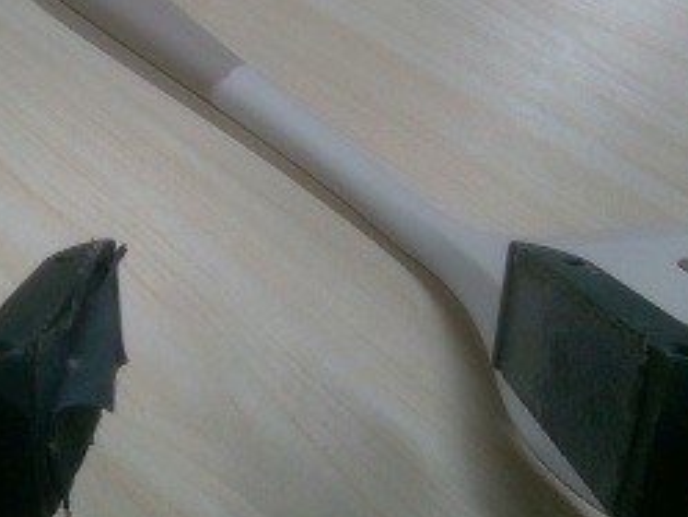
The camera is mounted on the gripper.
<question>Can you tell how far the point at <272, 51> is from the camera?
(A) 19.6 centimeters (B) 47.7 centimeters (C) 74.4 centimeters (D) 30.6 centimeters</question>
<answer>A</answer>
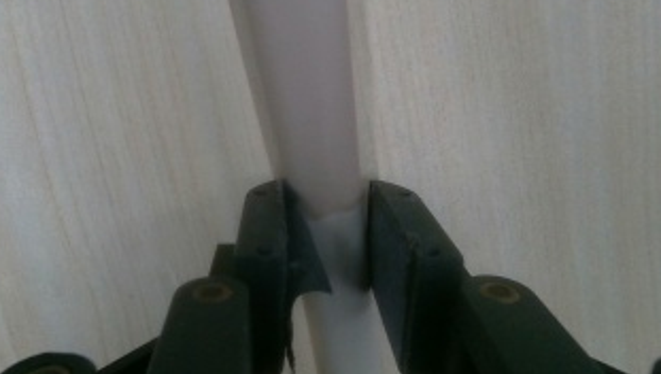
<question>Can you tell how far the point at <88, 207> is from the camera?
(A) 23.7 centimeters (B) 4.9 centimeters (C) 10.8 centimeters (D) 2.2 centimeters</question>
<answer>C</answer>
